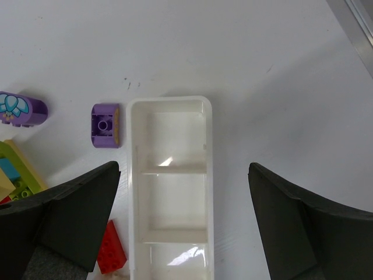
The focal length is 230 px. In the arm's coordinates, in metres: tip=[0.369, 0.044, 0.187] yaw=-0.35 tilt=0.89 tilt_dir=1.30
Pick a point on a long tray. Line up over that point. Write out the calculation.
Long tray: pixel (170, 193)
Where the gripper would land: (200, 154)
Gap right in the picture ≈ -0.042 m
Gap up in the picture ≈ -0.055 m
Picture right, in the arm's axes = (cos(yaw), sin(yaw)) = (cos(-0.35), sin(-0.35)) = (0.939, -0.343)
Picture up, in the arm's axes = (-sin(yaw), cos(yaw)) = (0.343, 0.939)
Move = gap right × picture right + gap up × picture up = -0.042 × (0.939, -0.343) + (-0.055) × (0.343, 0.939) = (-0.058, -0.037) m
Goal = tip + move = (0.369, 0.044) + (-0.058, -0.037) = (0.311, 0.007) m
Length of the move = √((-0.058)² + (-0.037)²) = 0.069 m
Lined up before the move (within 0.02 m)? 0.069 ≥ 0.02, so no
